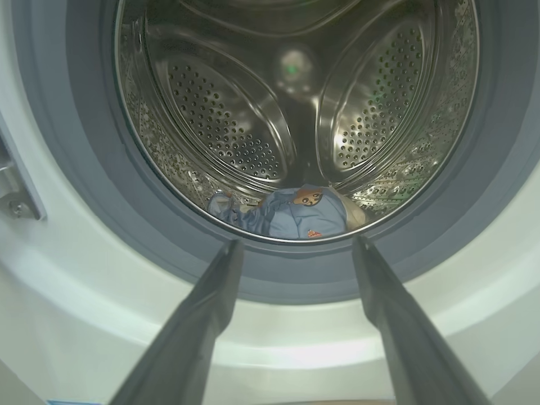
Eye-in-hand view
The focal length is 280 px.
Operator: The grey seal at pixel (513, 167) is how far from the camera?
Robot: 16.5 centimetres.
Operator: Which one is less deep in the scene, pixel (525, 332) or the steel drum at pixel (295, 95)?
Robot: Pixel (525, 332).
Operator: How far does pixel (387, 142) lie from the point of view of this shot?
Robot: 49.3 centimetres.
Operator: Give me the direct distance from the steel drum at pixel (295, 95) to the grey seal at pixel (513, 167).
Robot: 37.0 centimetres.
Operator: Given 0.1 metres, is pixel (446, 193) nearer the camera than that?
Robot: No.
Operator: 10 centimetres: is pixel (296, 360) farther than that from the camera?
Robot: Yes.
